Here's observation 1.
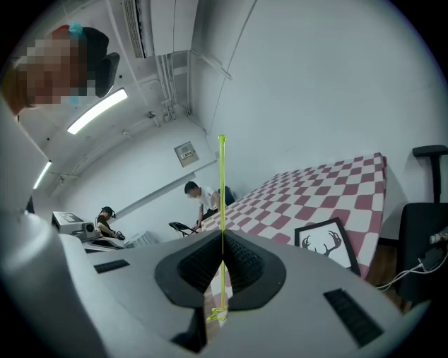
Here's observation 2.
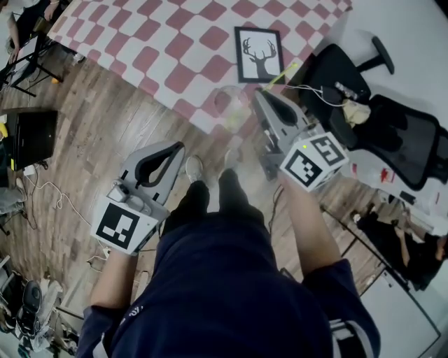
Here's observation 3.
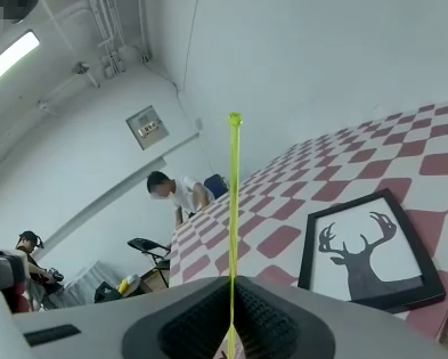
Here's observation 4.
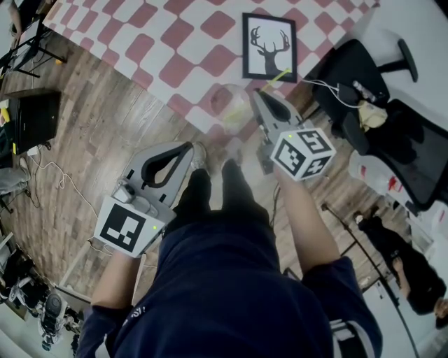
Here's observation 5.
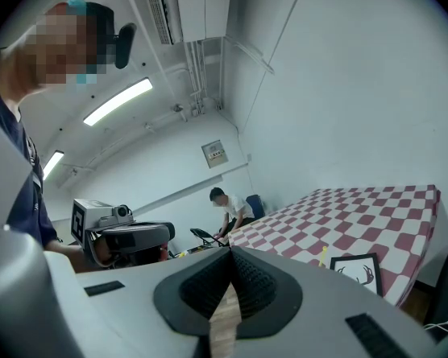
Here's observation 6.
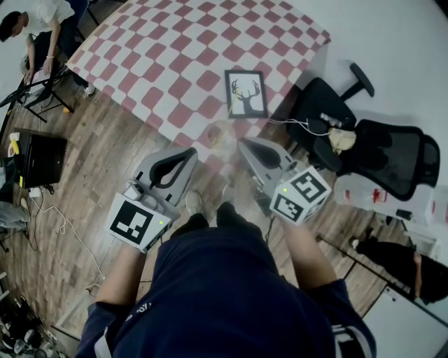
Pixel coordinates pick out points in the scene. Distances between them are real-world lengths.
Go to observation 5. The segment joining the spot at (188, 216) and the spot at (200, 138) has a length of 6.1 ft.
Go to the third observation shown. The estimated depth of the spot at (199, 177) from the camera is 9.1 ft.
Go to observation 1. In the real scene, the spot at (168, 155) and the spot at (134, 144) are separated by 3.4 ft, point to point.
